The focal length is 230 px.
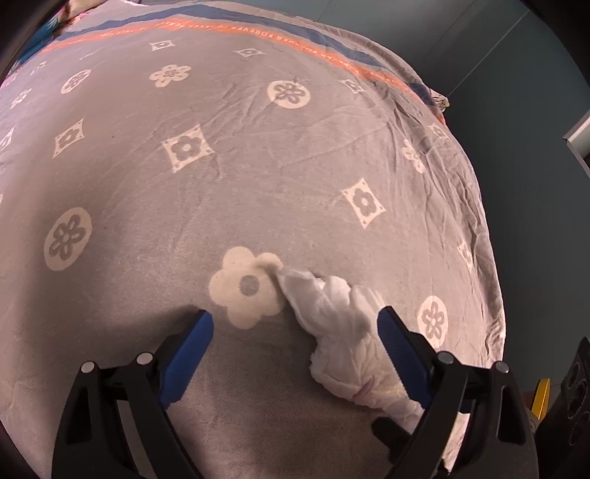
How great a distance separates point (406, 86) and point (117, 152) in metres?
0.486

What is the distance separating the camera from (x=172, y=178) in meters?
0.133

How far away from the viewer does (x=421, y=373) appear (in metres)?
0.066

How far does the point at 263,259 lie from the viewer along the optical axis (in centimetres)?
13.6

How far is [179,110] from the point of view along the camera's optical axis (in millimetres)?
149

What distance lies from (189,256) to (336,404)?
12.6 cm

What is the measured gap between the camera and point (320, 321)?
116 mm

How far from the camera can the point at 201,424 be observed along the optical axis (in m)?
0.086

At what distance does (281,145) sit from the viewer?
16.8cm

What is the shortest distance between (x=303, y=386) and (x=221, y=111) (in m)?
0.216

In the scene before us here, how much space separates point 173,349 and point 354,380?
0.090m

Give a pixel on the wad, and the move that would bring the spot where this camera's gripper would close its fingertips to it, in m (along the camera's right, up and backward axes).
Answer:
(343, 332), offset (0.026, -0.009, 0.017)

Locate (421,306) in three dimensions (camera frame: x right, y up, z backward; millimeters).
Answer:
(107, -47, -166)

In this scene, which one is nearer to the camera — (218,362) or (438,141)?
(218,362)

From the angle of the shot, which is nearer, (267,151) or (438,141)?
(267,151)

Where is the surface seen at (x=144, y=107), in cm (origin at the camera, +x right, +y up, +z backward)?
(-13.5, 12.9, -13.9)

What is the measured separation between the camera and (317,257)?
0.149m

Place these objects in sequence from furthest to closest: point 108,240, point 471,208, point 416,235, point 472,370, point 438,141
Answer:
point 438,141 → point 471,208 → point 416,235 → point 108,240 → point 472,370
